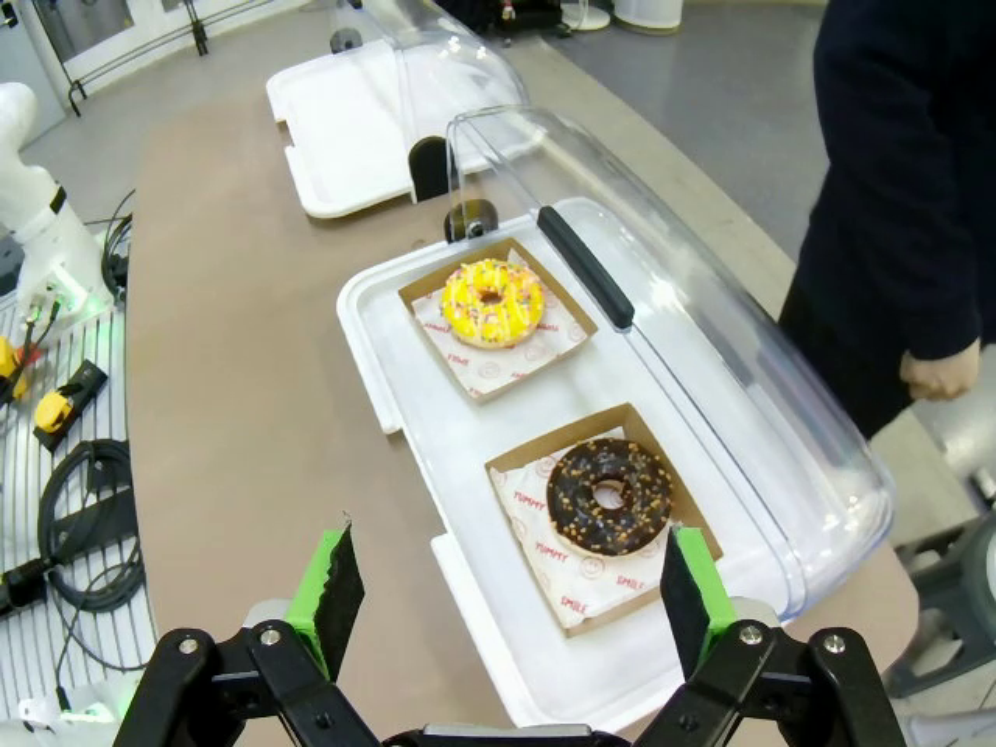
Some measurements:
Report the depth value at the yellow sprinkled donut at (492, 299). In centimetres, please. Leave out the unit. 50.8
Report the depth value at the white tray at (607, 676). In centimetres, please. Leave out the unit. 35.9
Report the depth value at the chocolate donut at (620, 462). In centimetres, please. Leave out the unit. 41.1
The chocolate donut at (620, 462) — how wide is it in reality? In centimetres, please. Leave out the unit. 9.2
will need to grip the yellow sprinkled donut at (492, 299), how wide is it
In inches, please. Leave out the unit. 3.7
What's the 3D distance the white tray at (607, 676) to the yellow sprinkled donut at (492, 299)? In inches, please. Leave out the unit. 13.0
